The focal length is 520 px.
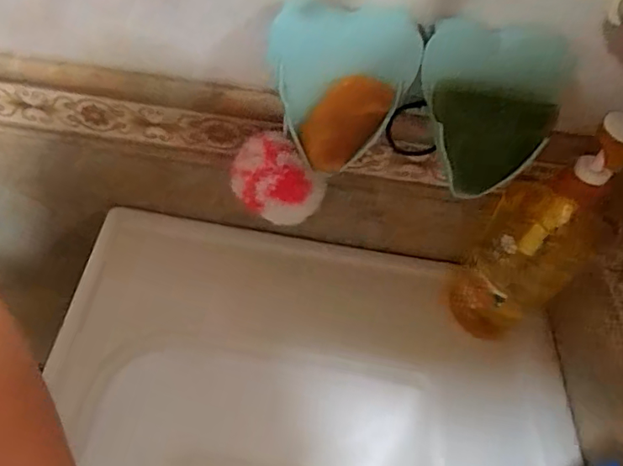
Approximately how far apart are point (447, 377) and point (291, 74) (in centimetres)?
34.3

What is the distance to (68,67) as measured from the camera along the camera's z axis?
0.447m

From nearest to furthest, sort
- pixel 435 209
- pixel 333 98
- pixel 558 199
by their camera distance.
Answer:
pixel 333 98 → pixel 558 199 → pixel 435 209

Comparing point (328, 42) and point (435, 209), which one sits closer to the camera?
point (328, 42)

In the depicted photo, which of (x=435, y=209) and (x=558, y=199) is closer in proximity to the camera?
(x=558, y=199)

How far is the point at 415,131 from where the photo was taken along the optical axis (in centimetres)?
46.3

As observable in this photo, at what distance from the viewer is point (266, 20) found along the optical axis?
0.393 meters

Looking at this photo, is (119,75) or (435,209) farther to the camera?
(435,209)

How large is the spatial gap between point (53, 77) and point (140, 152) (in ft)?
0.347

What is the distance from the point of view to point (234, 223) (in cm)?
57.9

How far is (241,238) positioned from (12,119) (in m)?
0.262

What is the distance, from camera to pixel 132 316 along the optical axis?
0.576m

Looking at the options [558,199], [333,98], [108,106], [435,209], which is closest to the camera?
[333,98]

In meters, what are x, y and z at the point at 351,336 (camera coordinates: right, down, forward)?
(0.042, 0.112, 0.582)

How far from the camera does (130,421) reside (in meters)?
0.567

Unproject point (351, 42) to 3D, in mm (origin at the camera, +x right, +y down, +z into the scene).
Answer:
(29, -142, 386)

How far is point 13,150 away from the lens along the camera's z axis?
0.522 m

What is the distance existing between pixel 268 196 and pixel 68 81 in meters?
0.215

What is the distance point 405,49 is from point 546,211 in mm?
175

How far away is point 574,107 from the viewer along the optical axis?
46.6 cm

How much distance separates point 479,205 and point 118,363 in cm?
41.8

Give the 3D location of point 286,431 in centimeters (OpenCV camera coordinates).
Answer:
(-2.8, 21.4, 57.5)

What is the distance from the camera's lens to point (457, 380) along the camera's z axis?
0.552 metres
